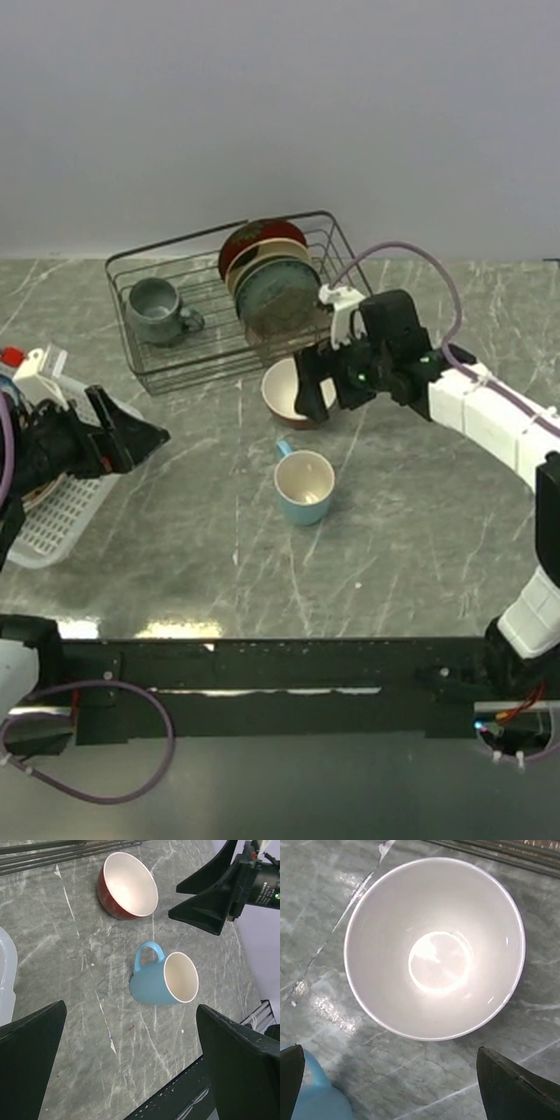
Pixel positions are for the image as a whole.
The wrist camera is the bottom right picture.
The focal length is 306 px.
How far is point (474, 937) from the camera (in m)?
0.228
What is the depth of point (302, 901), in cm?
28.0
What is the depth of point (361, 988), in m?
0.210
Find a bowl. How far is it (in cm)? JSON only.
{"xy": [433, 948], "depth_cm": 24.3}
